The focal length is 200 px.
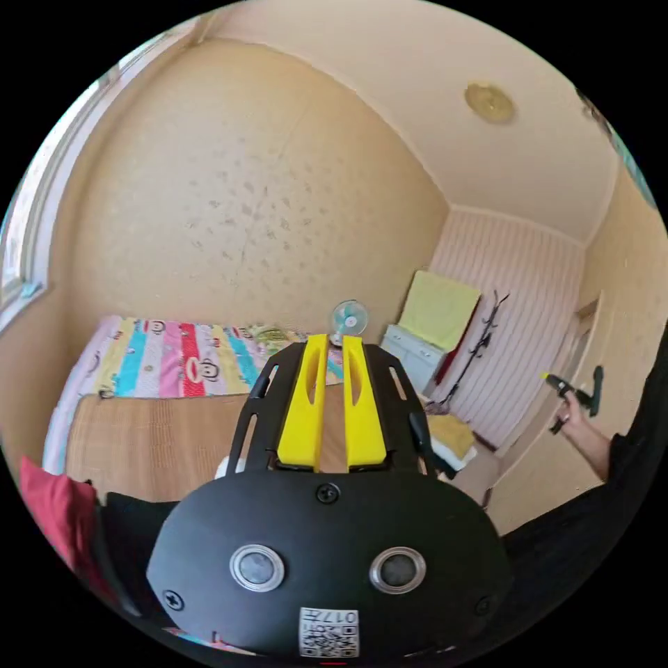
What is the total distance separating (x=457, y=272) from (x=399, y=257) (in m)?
1.017

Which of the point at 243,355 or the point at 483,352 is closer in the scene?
the point at 243,355

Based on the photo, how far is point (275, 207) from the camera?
1316 millimetres

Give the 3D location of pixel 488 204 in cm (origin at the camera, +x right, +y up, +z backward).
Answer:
(217.5, 198.5, -190.4)

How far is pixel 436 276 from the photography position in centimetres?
262.9

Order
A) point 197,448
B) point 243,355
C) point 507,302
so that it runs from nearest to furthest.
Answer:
point 197,448 < point 243,355 < point 507,302

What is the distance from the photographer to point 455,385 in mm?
2556

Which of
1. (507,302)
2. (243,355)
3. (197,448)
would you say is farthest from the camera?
(507,302)

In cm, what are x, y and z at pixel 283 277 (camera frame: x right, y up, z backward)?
(-48.6, 56.7, -164.7)

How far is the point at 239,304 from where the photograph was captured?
4.882 feet

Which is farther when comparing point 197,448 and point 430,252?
point 430,252

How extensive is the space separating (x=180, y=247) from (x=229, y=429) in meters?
1.274

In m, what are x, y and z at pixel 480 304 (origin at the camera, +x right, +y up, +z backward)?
(2.060, 0.542, -2.370)

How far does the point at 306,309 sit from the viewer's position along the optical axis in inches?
76.38

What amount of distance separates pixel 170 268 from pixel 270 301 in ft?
2.882

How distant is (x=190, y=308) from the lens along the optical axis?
4.068 feet

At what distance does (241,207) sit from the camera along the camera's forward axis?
1.155 m

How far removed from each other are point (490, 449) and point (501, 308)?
2092 mm

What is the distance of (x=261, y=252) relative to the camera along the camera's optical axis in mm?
1424

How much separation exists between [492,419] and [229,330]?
11.360 ft

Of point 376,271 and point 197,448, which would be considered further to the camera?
point 376,271

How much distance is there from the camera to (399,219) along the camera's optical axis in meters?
2.181

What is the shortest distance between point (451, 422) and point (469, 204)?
315.4 cm
